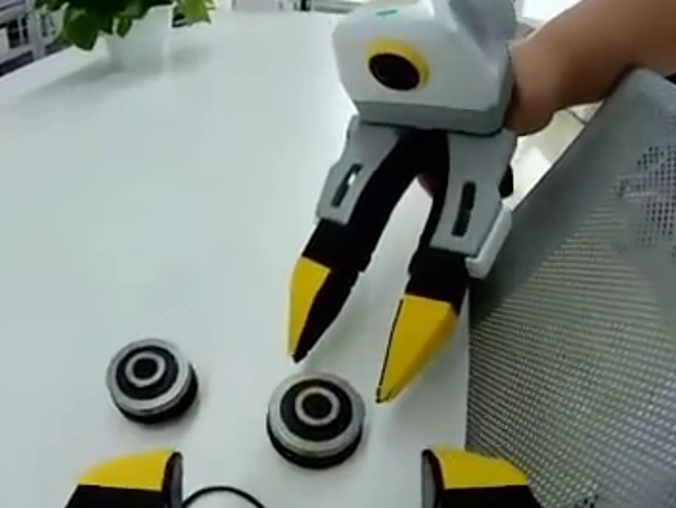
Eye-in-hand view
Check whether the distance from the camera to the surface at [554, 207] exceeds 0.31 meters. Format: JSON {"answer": false}
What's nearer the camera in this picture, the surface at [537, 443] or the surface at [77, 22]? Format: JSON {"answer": "surface at [537, 443]"}
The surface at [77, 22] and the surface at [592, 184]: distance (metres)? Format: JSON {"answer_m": 0.828}
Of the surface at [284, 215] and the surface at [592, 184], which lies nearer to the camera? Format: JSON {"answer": "surface at [592, 184]"}
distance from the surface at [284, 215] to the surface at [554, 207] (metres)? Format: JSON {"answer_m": 0.197}
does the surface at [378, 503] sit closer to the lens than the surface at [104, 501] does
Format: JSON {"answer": false}
